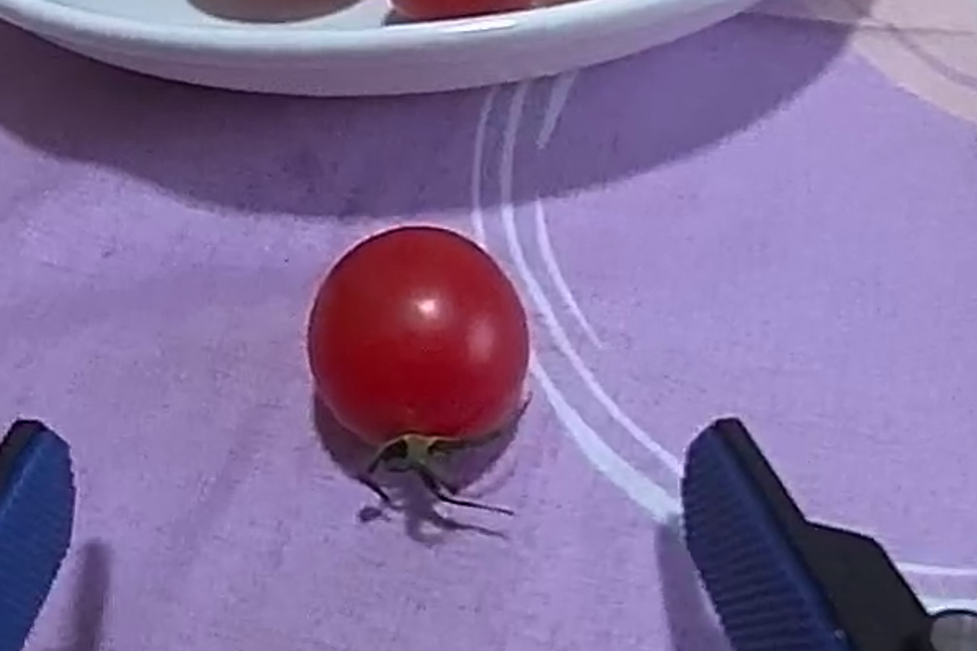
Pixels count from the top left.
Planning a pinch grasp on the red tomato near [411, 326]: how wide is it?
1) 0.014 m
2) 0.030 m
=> 2)
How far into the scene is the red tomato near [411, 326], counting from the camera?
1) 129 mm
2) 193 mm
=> 1)
